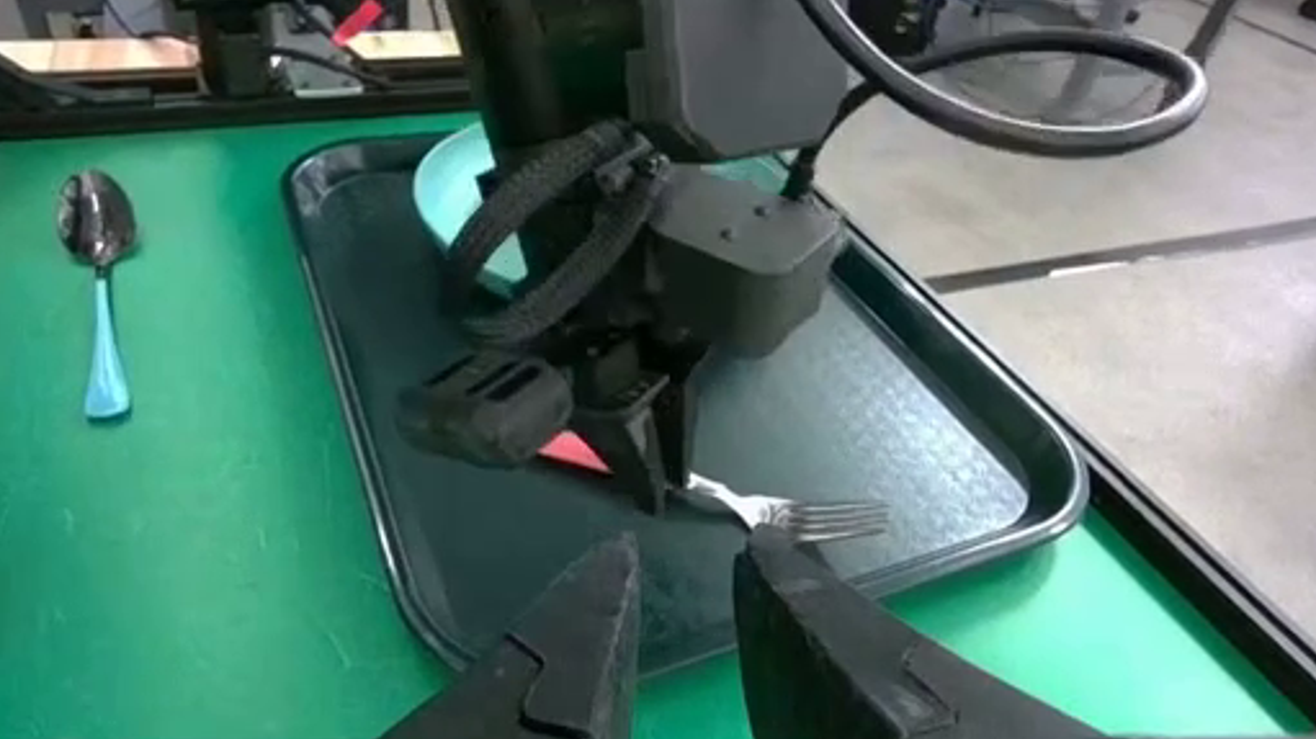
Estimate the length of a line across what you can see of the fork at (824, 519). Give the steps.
True span ~ 8.3 cm
Opposite edges: (719, 504), (888, 529)
Span in pixels = sqrt((888 - 719)**2 + (529 - 504)**2) = 171 px
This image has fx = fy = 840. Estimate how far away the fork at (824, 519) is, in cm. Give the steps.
Depth = focal length * true span / span in pixels = 840 * 8.3 / 171 = 40.8 cm
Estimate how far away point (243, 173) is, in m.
0.570
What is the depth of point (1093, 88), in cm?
325.6
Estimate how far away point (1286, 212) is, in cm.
281.6
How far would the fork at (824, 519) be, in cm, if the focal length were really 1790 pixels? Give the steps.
Depth = focal length * true span / span in pixels = 1790 * 8.3 / 171 = 86.9 cm
